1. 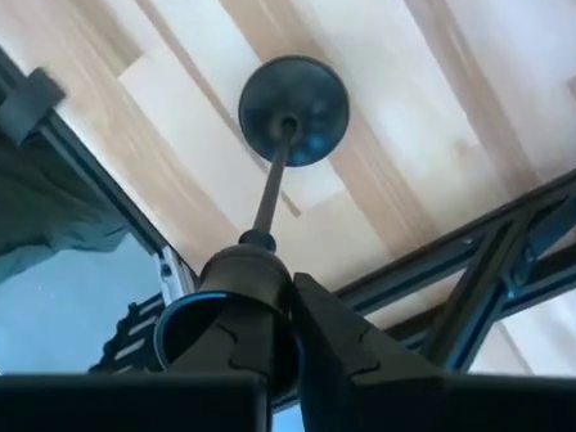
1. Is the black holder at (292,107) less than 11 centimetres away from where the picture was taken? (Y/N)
N.
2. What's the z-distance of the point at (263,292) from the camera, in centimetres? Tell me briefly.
That's 9 centimetres.
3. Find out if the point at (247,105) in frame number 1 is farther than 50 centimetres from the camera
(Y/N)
N.
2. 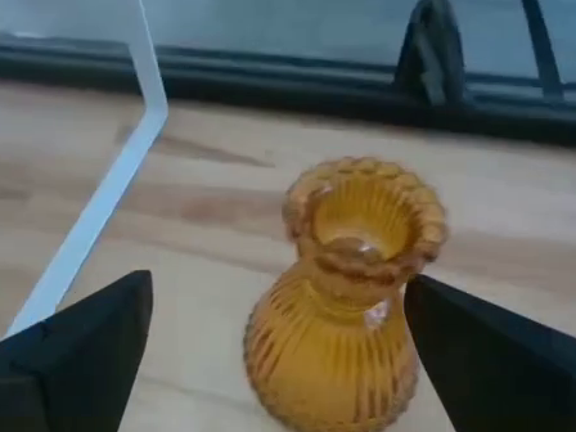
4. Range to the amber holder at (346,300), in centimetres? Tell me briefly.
That's 11 centimetres.
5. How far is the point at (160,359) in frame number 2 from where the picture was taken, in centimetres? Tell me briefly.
It's about 16 centimetres away.
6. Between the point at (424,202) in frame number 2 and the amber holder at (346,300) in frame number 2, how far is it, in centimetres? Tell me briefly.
About 3 centimetres.
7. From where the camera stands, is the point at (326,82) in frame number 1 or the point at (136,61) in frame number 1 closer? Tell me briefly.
It looks like the point at (326,82) in frame number 1 is nearer.
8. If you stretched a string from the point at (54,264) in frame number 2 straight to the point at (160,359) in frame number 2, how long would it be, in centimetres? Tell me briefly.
Straight line: 8 centimetres.
